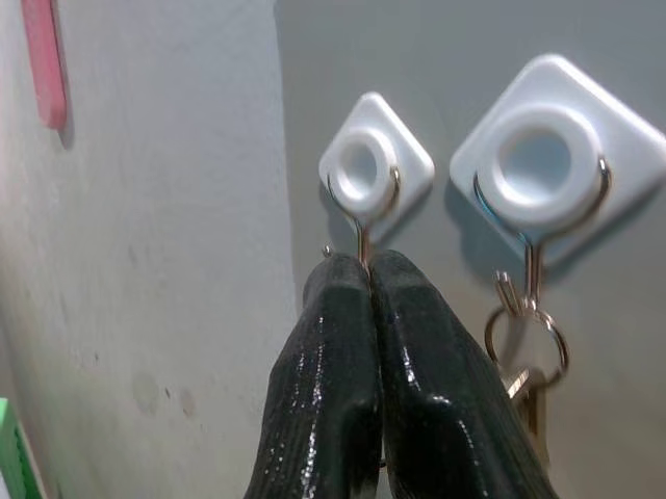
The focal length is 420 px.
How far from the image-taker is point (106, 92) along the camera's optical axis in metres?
0.376

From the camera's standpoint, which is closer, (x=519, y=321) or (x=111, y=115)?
(x=519, y=321)

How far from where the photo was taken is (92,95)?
40.9 cm

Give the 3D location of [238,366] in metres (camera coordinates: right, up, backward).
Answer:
(-0.058, -0.073, -0.264)

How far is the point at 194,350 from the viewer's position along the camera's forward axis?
315 mm

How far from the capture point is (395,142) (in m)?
0.140

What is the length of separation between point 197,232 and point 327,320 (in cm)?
23.4

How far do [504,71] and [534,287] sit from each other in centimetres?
6.0

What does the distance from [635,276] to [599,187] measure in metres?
0.022

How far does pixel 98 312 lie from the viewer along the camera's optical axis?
1.721ft

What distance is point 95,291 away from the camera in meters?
0.523

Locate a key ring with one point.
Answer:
[524, 337]

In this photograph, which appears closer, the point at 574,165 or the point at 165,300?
the point at 574,165

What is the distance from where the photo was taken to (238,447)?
0.280 metres

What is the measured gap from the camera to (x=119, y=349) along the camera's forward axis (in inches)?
18.77

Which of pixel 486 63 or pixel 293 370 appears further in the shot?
pixel 486 63

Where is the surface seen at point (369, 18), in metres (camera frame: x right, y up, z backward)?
(0.013, 0.081, -0.148)
